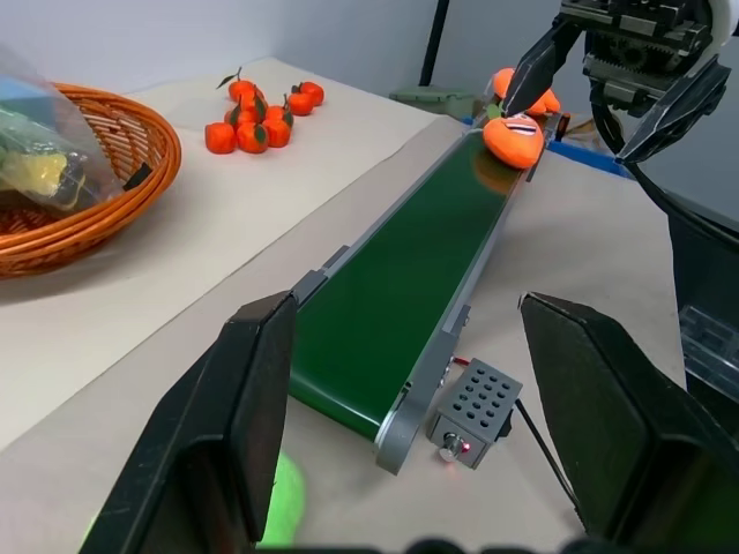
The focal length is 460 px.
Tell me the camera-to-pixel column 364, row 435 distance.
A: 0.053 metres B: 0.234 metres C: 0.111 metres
B: 0.234 metres
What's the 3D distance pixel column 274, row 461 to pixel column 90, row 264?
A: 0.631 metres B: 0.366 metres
B: 0.366 metres
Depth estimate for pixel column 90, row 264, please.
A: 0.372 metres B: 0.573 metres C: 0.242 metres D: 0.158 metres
A: 0.372 metres
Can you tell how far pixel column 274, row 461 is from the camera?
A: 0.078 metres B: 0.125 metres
A: 0.078 metres
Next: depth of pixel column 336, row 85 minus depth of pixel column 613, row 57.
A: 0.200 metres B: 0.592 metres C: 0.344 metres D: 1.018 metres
B: 0.592 metres
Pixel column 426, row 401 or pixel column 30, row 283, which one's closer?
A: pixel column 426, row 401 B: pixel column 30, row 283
A: pixel column 426, row 401
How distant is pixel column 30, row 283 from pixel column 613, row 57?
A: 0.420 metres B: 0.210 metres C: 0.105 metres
A: 0.420 metres
